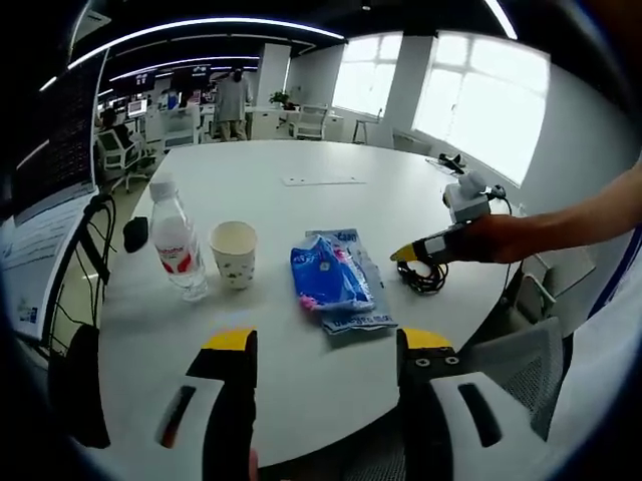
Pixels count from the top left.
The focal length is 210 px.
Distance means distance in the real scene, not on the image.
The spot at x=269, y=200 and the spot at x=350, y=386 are 43.9cm apart.
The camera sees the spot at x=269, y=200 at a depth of 50.7cm.
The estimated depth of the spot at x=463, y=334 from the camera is 28.3cm.
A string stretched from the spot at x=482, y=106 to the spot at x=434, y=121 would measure 78.5cm.
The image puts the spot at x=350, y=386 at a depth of 20.7cm.
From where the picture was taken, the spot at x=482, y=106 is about 168.5cm away.
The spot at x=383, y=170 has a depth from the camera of 91.2cm.
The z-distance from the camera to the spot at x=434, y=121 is 236.5cm.
